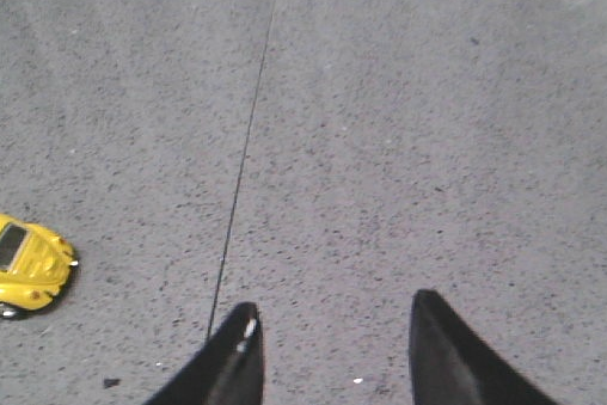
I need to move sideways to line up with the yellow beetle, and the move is 15.6 centimetres left.
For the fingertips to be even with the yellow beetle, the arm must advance 15.2 centimetres.
